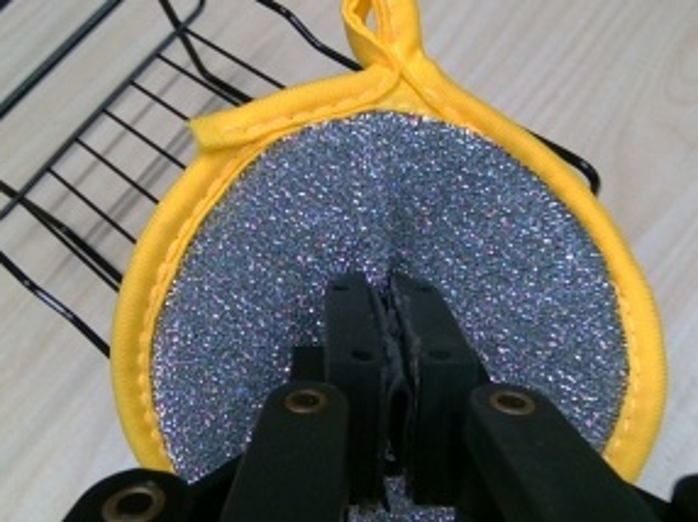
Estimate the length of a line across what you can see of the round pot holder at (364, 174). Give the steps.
Real span ≈ 11.2 cm
Edge pixels: (140, 240), (621, 240)
Span in pixels = 621 - 140 = 481 px
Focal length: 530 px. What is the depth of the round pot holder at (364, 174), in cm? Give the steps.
Distance = focal length * real span / span in pixels = 530 * 11.2 / 481 = 12.3 cm
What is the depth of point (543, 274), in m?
0.115
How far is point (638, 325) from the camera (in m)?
0.126
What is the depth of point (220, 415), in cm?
11.7
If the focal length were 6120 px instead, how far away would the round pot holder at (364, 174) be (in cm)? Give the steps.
Distance = focal length * real span / span in pixels = 6120 * 11.2 / 481 = 142.5 cm
